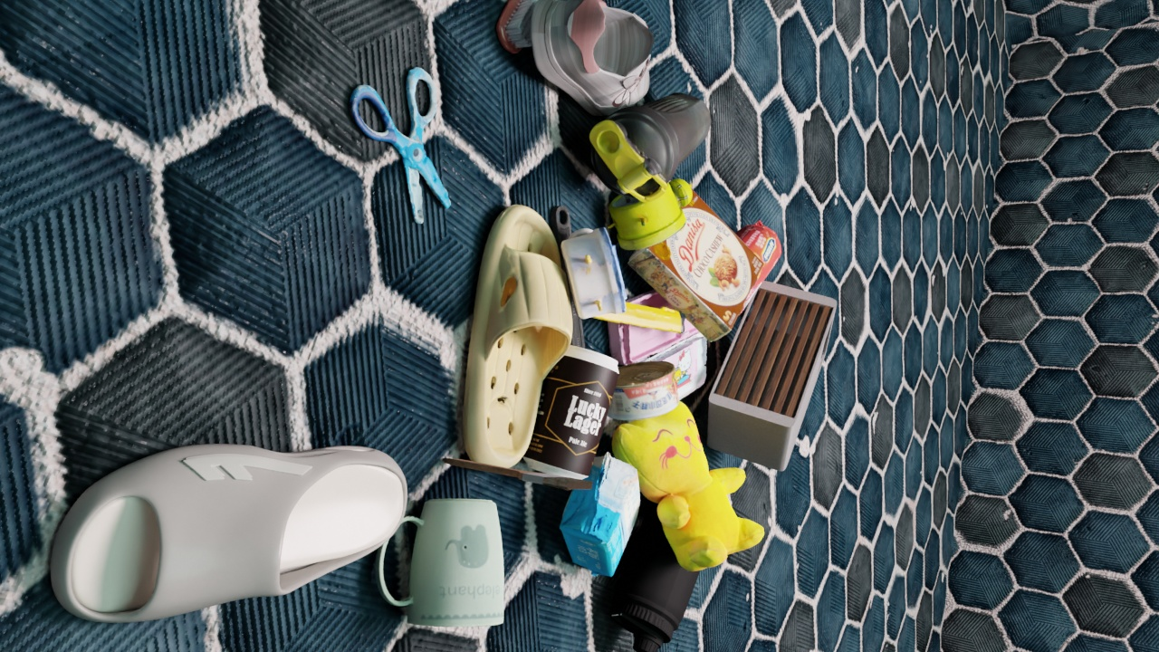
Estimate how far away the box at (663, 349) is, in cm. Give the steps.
Edge pixels: (608, 324), (686, 397)
True span across the line of sight: about 13.5 cm
Span in pixels = sqrt((686 - 608)^2 + (397 - 324)^2) = 107 px
Focal length: about 830 px
Depth = focal length * true span / span in pixels = 830 * 13.5 / 107 = 104.7 cm
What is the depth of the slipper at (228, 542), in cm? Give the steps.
Edge pixels: (49, 562), (408, 493)
True span across the line of sight: about 25.6 cm
Span in pixels = sqrt((408 - 49)^2 + (562 - 493)^2) = 366 px
Depth = focal length * true span / span in pixels = 830 * 25.6 / 366 = 58.1 cm
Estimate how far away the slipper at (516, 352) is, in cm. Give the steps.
Edge pixels: (536, 211), (496, 466)
True span across the line of sight: about 24.9 cm
Span in pixels = sqrt((536 - 496)^2 + (466 - 211)^2) = 258 px
Depth = focal length * true span / span in pixels = 830 * 24.9 / 258 = 80.1 cm
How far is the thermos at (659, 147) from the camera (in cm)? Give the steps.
Edge pixels: (589, 162), (710, 125)
True span across the line of sight: about 14.3 cm
Span in pixels = sqrt((710 - 589)^2 + (162 - 125)^2) = 127 px
Depth = focal length * true span / span in pixels = 830 * 14.3 / 127 = 93.5 cm
